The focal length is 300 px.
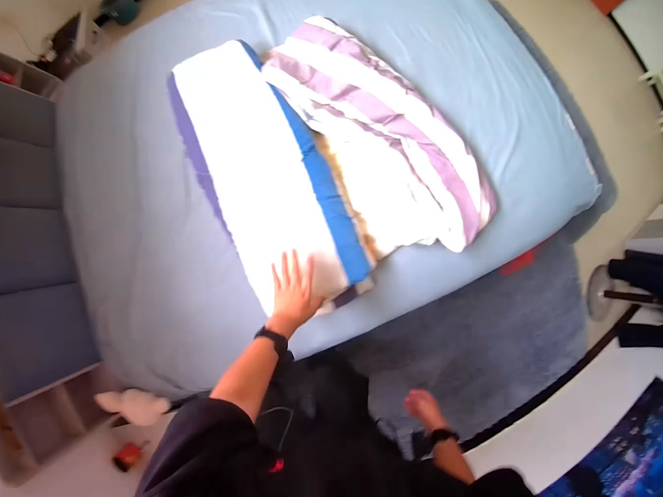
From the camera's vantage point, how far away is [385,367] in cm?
123.0

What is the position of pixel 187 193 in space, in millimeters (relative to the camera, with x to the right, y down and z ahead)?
(-418, -165, 805)

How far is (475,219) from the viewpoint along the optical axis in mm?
756

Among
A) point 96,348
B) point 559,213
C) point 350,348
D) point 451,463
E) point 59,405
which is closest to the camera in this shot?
point 451,463

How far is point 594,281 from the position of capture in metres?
1.336

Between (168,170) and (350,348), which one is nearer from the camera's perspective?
(168,170)

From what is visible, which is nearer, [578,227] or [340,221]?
[340,221]

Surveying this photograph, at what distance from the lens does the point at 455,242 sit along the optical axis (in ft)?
2.475

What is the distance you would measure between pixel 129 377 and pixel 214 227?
54.7 cm

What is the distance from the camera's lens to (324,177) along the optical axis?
73.4cm

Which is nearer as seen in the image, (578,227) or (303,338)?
(303,338)

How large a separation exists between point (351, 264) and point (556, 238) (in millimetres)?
1233

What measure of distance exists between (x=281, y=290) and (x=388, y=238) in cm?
34.2

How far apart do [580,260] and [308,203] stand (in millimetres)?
1548

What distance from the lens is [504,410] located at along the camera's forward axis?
4.082 ft

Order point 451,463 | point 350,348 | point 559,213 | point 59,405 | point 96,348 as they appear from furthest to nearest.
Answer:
1. point 350,348
2. point 559,213
3. point 96,348
4. point 59,405
5. point 451,463

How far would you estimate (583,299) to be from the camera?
1.295 metres

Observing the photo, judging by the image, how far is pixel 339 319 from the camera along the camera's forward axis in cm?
81.1

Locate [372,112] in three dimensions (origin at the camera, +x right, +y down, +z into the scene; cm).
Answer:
(11.4, -36.9, 75.6)

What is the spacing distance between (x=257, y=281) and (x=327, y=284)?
16.4cm

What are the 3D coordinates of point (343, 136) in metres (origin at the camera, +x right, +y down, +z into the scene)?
(0.036, -0.309, 0.796)

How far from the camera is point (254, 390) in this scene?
40.5 centimetres

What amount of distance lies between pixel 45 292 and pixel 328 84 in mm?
1178
